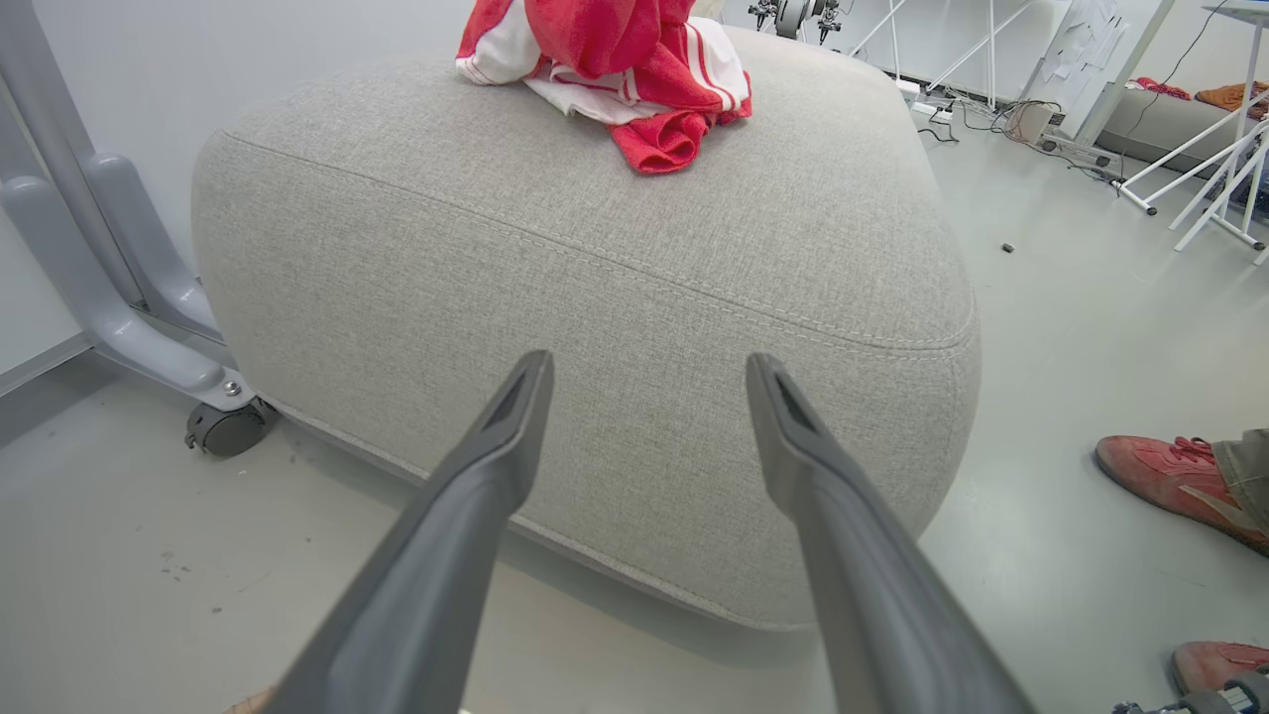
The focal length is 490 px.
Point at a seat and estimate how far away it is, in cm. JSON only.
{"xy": [594, 298], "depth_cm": 24.3}
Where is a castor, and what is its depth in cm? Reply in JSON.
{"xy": [219, 427], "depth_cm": 44.4}
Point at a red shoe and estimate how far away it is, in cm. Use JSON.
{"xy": [1170, 476], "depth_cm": 61.3}
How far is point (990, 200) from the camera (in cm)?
149.6
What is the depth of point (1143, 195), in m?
1.862
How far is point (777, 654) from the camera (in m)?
0.410
